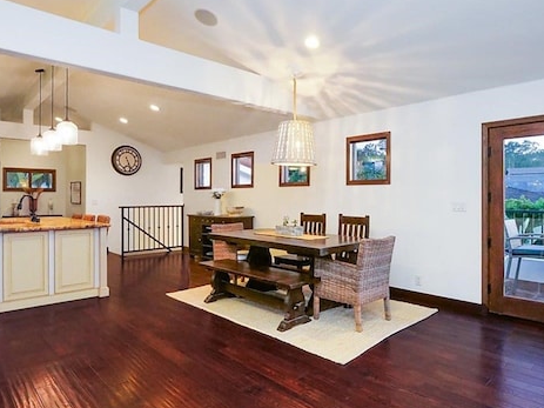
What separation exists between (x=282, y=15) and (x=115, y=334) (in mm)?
3425

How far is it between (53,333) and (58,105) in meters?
6.33

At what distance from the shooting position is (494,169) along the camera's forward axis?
4.02 m

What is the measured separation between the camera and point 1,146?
29.2ft

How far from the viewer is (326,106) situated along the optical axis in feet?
17.2

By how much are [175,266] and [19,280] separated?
2955 millimetres

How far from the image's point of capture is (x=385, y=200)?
497 centimetres

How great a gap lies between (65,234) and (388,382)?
403cm

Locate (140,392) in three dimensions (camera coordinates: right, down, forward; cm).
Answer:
(-88, 126, 255)

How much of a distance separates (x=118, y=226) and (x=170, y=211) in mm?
1315

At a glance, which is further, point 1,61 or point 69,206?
point 69,206

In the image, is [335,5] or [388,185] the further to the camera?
[388,185]

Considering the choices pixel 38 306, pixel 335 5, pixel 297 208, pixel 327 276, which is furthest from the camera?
pixel 297 208

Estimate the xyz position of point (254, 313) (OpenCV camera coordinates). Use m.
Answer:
(-0.19, 1.21, 4.19)

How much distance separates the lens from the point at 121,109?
24.6ft

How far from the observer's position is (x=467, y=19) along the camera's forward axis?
308 centimetres

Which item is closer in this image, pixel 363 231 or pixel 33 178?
pixel 363 231

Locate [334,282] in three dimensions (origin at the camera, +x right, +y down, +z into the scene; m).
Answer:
(0.62, 0.79, 3.75)

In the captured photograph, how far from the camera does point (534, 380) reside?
105 inches

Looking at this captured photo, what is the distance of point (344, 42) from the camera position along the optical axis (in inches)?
146

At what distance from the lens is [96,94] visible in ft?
23.1

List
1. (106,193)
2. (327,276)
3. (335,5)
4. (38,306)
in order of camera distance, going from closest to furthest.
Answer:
(335,5) → (327,276) → (38,306) → (106,193)

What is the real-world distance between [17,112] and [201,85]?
693cm
